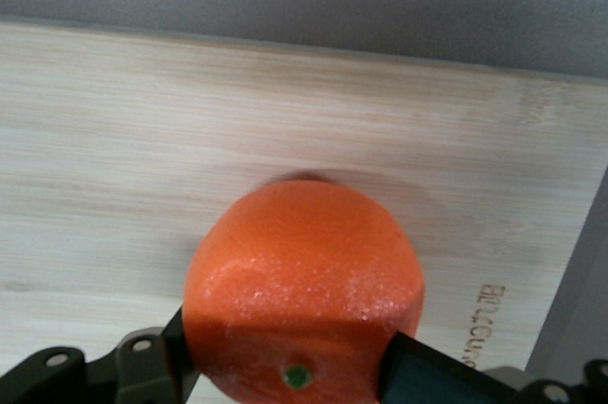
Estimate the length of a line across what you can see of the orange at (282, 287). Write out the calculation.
Actual span: about 6.1 cm
Opposite edges: (201, 242), (386, 345)
Apparent span = sqrt((386 - 201)^2 + (345 - 242)^2) = 212 px
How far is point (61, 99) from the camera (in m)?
0.141
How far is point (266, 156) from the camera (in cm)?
14.9
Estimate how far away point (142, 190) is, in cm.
15.5
